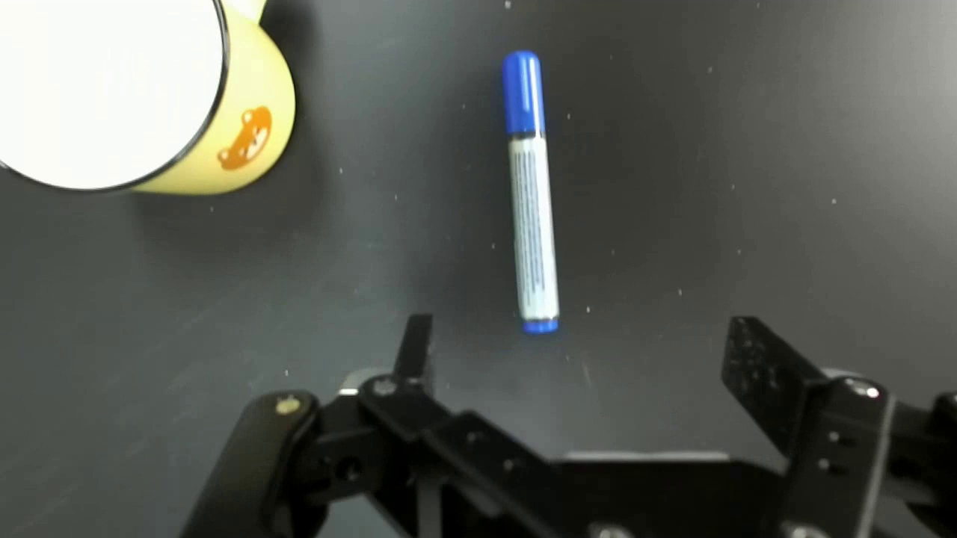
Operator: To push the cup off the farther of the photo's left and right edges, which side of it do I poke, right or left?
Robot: Left.
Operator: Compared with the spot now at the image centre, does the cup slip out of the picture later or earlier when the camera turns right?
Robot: Earlier.
